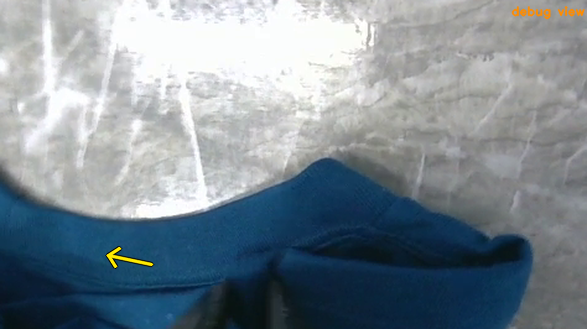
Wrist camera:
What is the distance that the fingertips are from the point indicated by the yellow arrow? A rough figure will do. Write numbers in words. five centimetres
